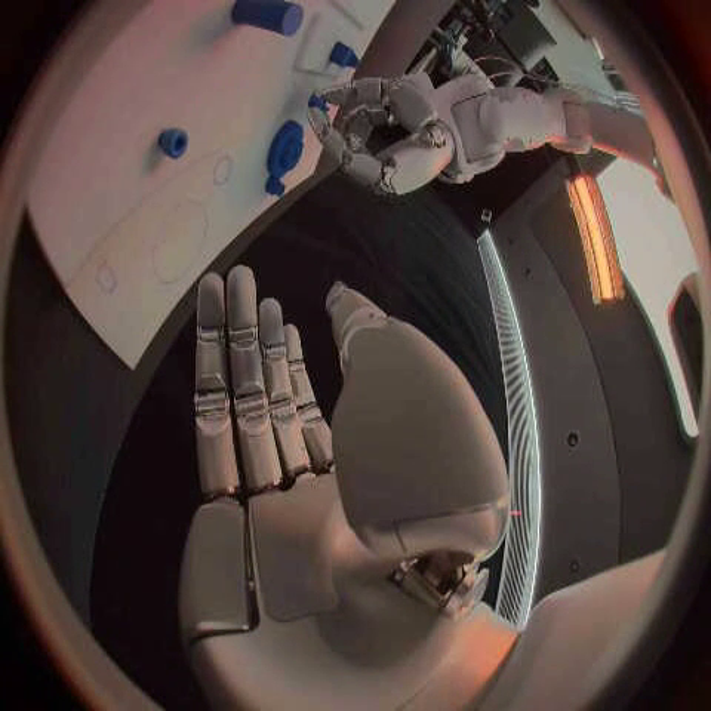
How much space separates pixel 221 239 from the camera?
0.605 feet

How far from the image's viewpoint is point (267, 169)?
18.5cm

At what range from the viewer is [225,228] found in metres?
0.18

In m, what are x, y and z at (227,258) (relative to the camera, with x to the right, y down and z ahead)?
(-0.179, -0.113, 0.244)

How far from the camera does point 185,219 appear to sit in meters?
0.12

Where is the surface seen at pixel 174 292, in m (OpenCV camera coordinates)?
(-0.173, -0.049, 0.146)

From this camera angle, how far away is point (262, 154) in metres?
0.16

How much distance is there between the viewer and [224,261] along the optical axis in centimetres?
24.1

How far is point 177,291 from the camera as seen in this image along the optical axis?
15.0cm

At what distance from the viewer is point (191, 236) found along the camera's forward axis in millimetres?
135

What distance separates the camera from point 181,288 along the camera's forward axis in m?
0.15
